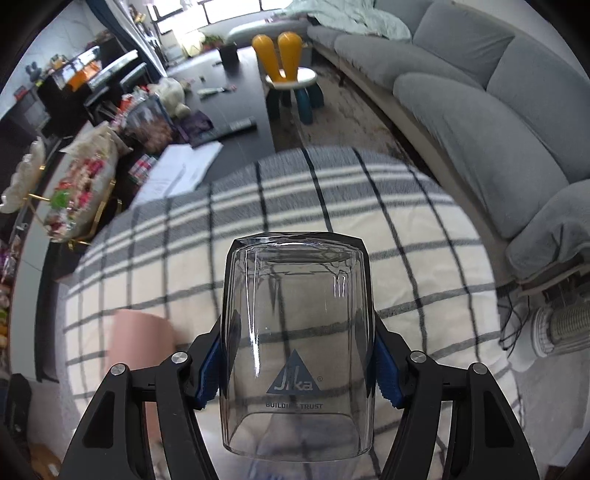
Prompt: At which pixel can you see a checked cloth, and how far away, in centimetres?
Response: column 424, row 277, 19cm

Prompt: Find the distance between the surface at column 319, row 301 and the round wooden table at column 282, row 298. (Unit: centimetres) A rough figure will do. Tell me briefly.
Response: I don't see any round wooden table in this image.

